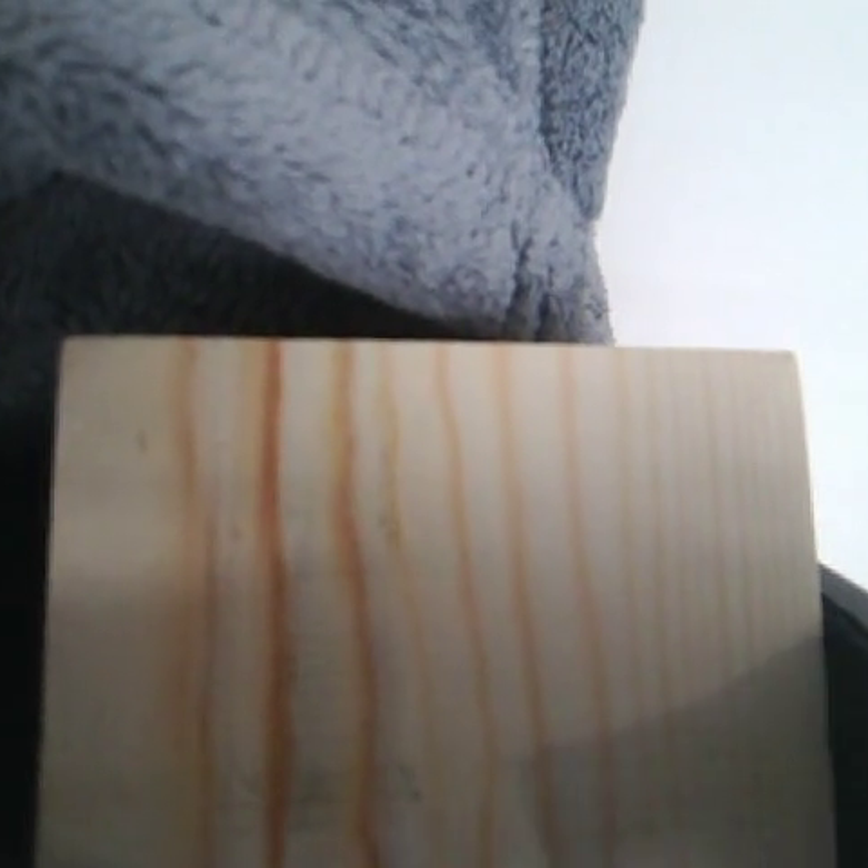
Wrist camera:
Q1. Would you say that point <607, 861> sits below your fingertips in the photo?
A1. Yes.

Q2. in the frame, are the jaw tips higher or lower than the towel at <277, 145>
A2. In the frame, the jaw tips appear lower than the towel at <277, 145>.

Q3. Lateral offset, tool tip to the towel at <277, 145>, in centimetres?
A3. Just about 1.4 centimetres to the left.

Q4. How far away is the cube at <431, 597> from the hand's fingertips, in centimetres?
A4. Looks like 3.7 centimetres.

